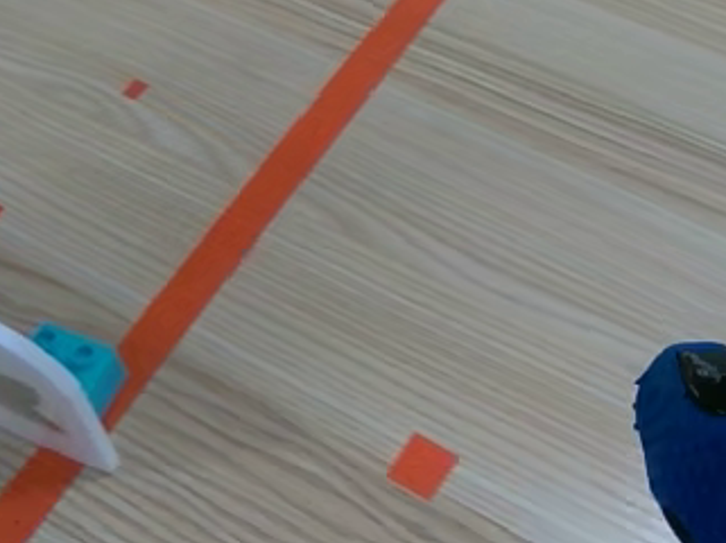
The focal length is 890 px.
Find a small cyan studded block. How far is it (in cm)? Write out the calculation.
Pixel: (93, 360)
Opposite edges: (55, 324), (114, 390)
Size in pixels = √((114 - 55)² + (390 - 324)²) = 89 px
True size ≈ 3.2 cm
Depth = focal length × true size / size in pixels = 890 × 3.2 / 89 = 32.0 cm
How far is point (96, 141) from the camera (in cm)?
38.3
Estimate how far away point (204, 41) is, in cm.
40.8
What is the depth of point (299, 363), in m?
0.335
